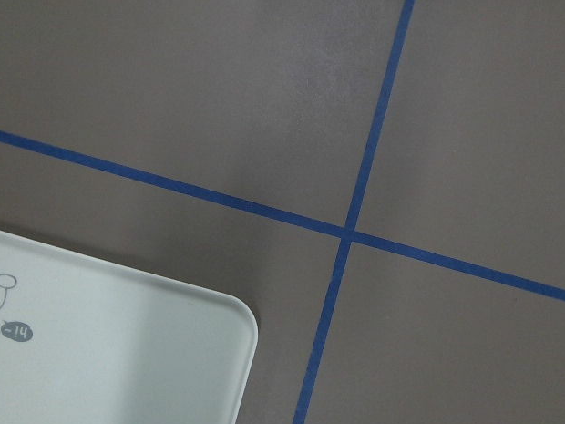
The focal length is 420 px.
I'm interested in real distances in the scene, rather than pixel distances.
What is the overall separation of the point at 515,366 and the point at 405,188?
0.618 ft

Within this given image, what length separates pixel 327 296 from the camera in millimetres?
382

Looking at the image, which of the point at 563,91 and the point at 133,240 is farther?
the point at 563,91

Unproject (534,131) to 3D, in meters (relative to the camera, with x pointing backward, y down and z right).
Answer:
(-0.405, -0.078, 0.244)

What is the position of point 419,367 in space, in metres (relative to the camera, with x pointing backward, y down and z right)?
(-0.377, 0.139, 0.123)

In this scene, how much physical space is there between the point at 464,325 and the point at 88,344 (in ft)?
1.101

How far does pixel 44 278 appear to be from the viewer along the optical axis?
37.4 cm

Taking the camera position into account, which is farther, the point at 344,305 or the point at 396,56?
the point at 396,56

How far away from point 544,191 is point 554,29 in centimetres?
16.7

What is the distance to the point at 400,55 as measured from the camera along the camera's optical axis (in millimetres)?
410

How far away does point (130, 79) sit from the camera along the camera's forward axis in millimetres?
399

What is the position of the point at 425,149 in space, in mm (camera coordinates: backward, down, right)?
(-400, -60, 136)

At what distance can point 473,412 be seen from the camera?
0.374m

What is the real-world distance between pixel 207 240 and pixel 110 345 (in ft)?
0.405

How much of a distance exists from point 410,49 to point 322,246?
212 millimetres

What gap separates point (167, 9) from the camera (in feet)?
1.340

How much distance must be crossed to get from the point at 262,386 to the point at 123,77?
313mm

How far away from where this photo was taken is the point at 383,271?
0.386m

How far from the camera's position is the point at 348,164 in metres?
0.396

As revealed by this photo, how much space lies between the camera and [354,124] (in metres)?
0.401
